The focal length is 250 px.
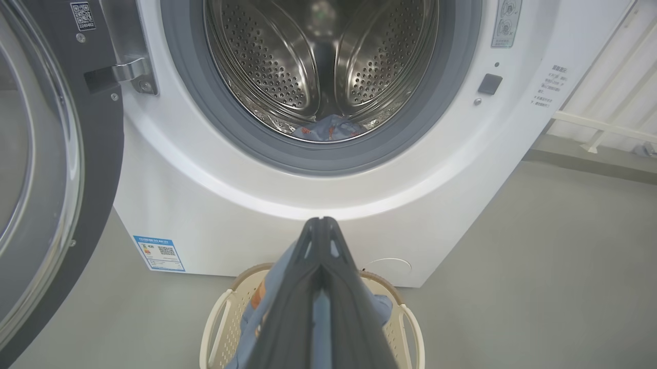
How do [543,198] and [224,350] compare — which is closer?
[224,350]

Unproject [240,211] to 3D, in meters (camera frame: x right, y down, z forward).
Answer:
(-0.136, 0.019, 0.391)

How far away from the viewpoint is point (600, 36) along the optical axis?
0.242 m

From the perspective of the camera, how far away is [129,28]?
23.7 cm

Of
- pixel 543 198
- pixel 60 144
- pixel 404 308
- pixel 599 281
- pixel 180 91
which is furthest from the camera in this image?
pixel 543 198

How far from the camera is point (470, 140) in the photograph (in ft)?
1.101

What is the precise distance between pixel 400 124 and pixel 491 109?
0.112 meters

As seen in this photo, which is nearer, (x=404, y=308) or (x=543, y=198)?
(x=404, y=308)

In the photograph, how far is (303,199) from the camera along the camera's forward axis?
401mm

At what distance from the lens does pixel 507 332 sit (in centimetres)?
55.0

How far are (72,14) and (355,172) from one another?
12.83 inches

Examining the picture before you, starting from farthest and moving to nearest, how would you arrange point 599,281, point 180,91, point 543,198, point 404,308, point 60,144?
1. point 543,198
2. point 599,281
3. point 404,308
4. point 180,91
5. point 60,144

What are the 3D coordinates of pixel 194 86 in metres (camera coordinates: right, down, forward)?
(-0.155, -0.130, 0.286)

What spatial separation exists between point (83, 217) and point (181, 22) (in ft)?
0.694

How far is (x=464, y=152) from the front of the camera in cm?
34.4

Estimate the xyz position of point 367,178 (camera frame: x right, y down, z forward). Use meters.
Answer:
(0.058, -0.031, 0.381)

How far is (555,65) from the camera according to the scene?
0.859ft

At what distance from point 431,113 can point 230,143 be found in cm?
26.4

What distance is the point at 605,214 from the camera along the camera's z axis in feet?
3.288

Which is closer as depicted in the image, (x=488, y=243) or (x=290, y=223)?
(x=290, y=223)

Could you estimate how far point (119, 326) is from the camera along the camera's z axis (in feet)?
1.412

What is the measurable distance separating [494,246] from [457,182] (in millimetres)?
518

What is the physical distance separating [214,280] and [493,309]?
63.9 cm
